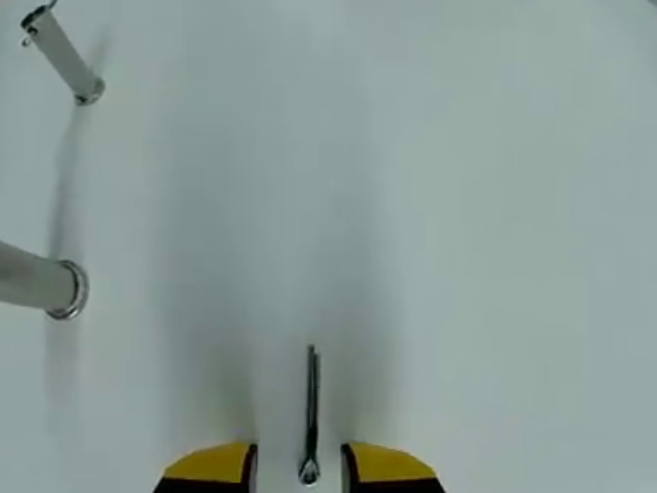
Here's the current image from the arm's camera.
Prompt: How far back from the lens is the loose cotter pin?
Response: 0.118 m

